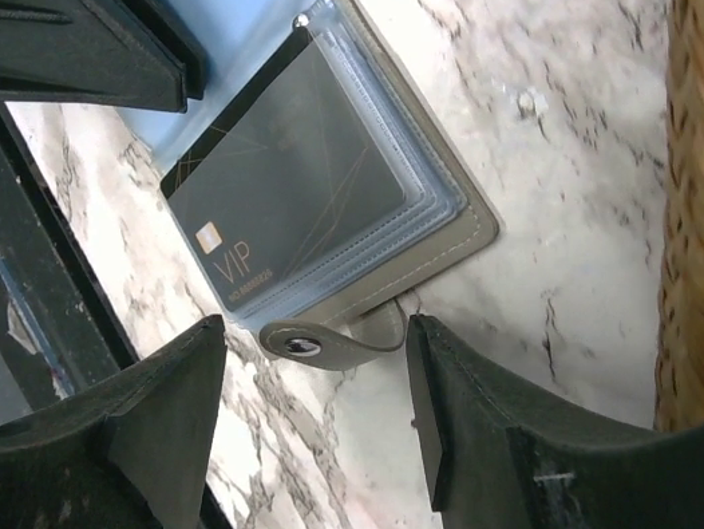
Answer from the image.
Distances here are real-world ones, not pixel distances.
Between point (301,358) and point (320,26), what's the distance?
around 9.5 cm
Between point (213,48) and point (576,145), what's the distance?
around 11.2 cm
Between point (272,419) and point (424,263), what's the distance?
around 10.6 cm
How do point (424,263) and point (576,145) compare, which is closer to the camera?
point (576,145)
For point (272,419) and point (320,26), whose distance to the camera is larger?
point (272,419)
